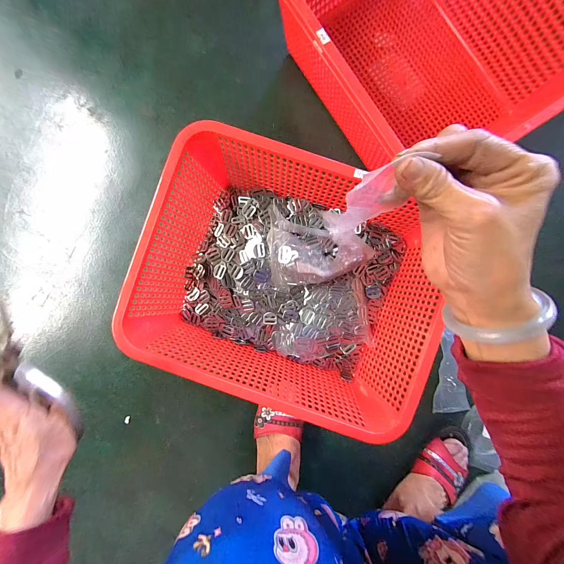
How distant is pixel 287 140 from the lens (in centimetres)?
52.9

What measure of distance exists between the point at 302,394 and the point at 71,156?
0.663 m

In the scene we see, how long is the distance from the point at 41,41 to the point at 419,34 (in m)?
0.791

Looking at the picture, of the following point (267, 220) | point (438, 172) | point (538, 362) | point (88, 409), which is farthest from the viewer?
point (88, 409)

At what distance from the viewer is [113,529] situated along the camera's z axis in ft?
1.654

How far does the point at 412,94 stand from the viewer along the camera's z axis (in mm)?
501

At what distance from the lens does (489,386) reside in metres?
0.204

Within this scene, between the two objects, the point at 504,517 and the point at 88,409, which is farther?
the point at 88,409

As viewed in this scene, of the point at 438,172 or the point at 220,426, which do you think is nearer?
the point at 438,172

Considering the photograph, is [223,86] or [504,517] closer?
[504,517]

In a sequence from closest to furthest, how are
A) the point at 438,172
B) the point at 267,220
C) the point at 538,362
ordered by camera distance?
1. the point at 438,172
2. the point at 538,362
3. the point at 267,220

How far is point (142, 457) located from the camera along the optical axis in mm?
518

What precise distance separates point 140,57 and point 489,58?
2.311 feet

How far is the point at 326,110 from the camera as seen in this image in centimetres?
51.4

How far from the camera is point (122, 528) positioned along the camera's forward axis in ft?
1.659

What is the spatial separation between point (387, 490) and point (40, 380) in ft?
1.916

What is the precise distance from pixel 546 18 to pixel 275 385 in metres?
0.715

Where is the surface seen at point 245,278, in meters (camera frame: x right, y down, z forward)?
(-0.069, -0.006, 0.470)

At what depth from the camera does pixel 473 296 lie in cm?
16.4

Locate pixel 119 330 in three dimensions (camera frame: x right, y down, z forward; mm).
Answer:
(-235, 70, 363)

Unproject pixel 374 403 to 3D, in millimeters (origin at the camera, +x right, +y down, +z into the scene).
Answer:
(149, 196, 404)

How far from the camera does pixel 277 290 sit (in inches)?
18.74

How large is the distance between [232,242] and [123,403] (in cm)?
40.0
